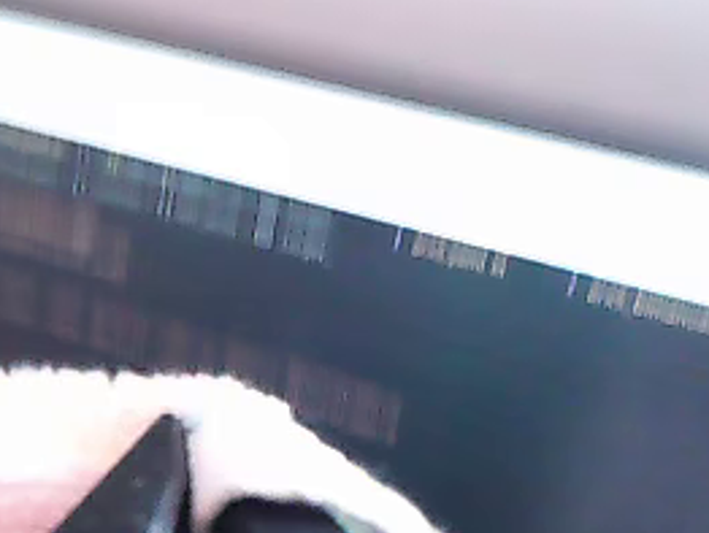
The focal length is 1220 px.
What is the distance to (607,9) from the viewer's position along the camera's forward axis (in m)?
0.37

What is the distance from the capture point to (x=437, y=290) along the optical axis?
316 millimetres

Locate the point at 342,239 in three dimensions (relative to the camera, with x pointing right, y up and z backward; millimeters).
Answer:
(-3, 7, -318)

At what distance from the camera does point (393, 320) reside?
323 millimetres

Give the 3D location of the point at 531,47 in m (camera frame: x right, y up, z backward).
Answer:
(0.053, 0.067, -0.379)

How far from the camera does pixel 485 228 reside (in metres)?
0.31

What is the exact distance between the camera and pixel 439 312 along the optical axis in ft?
1.04

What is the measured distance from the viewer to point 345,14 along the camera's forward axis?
38.6cm

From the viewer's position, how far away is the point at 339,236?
1.044 ft

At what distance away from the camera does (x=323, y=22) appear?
388 millimetres

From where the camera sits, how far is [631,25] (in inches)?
14.64
